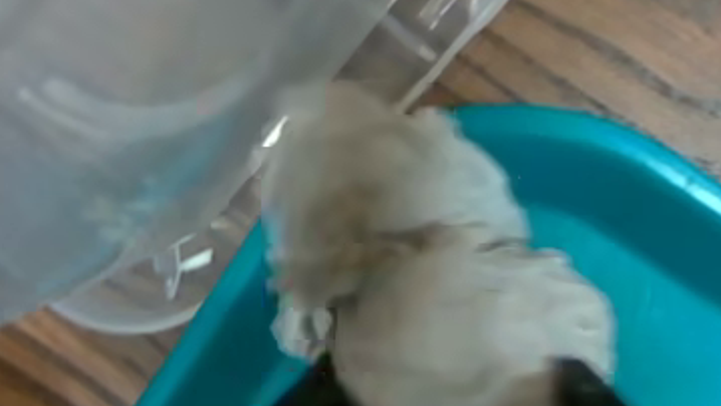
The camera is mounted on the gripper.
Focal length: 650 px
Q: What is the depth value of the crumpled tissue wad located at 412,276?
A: Close to 88 millimeters.
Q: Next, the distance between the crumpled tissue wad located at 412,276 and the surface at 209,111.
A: roughly 54 millimeters
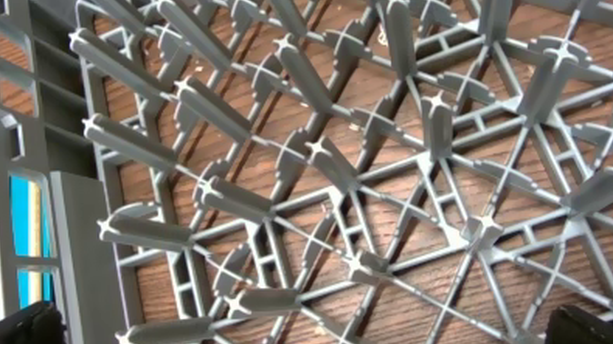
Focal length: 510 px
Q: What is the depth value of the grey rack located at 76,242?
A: Close to 283 millimeters.
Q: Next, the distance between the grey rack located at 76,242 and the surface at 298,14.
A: roughly 181 millimeters
